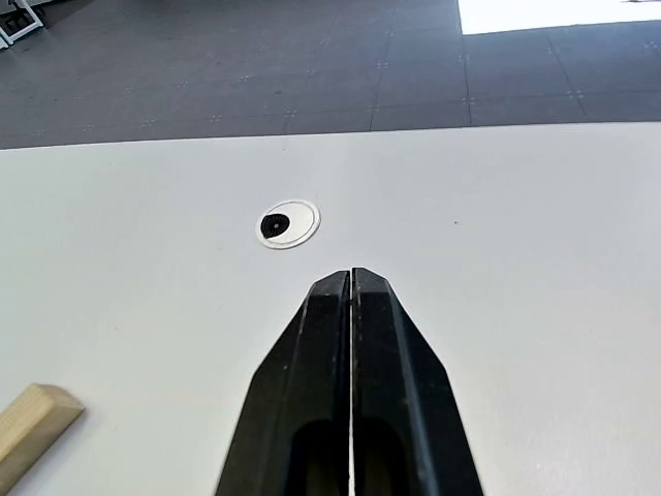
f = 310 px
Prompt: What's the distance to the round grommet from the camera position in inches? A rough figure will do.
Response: approx. 11 in

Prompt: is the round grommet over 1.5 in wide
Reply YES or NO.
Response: YES

